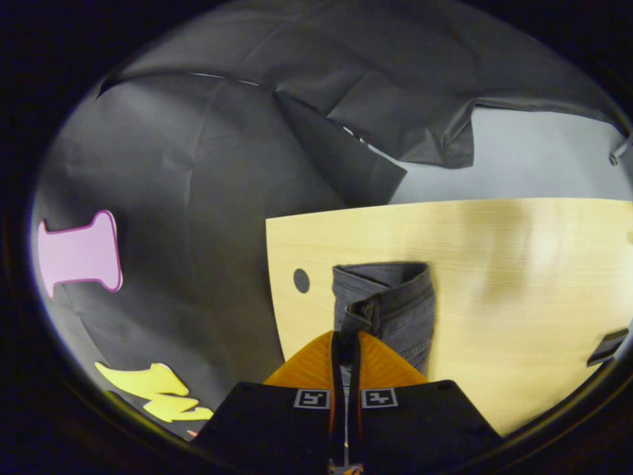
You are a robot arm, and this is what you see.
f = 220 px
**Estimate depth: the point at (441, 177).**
84.3 cm

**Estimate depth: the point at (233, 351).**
42.7 cm

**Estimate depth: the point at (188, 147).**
36.6 cm

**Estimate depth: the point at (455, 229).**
19.5 cm

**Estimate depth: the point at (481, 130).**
62.1 cm

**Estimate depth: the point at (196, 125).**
35.7 cm

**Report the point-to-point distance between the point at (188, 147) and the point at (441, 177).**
100.1 cm

